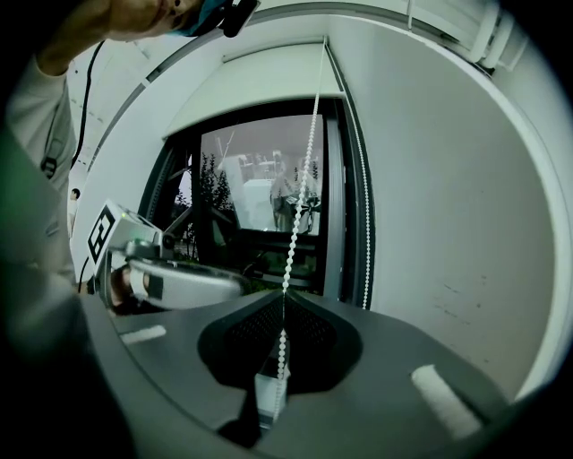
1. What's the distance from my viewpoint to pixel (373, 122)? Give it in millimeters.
Approximately 194 millimeters.
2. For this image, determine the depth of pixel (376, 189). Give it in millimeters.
Approximately 214 millimeters.
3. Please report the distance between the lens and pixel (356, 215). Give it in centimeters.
Approximately 22.7 centimeters.
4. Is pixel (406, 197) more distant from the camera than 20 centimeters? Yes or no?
No.
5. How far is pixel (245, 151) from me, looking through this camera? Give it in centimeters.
Approximately 55.4 centimeters.
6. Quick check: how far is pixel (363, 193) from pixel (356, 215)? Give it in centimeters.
Approximately 4.6 centimeters.
